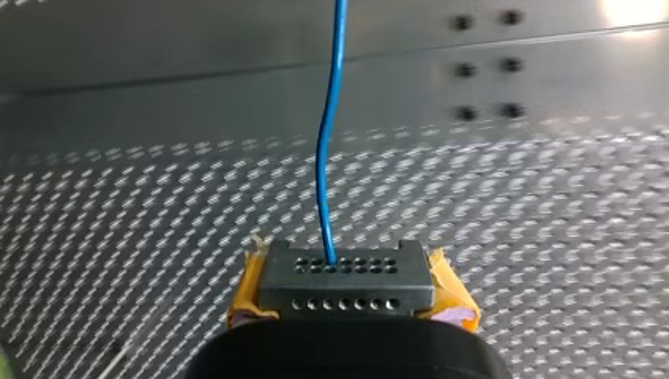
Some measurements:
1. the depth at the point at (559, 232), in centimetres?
Its depth is about 35.8cm.
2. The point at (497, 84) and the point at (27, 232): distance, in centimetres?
They're about 43.0cm apart.
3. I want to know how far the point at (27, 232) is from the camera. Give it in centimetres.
44.6cm, roughly.
